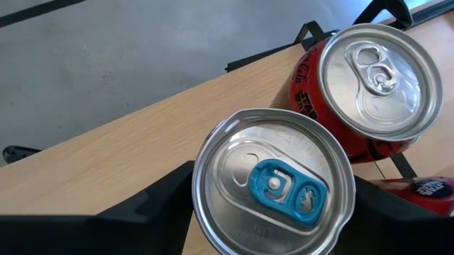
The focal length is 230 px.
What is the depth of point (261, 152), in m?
0.079
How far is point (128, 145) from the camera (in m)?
0.202
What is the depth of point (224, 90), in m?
0.222
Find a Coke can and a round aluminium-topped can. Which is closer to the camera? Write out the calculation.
Coke can: pixel (363, 84), depth ≈ 9.8 cm
Round aluminium-topped can: pixel (273, 183), depth ≈ 7.5 cm
Compare the depths: 7.5 < 9.8
Closer: round aluminium-topped can
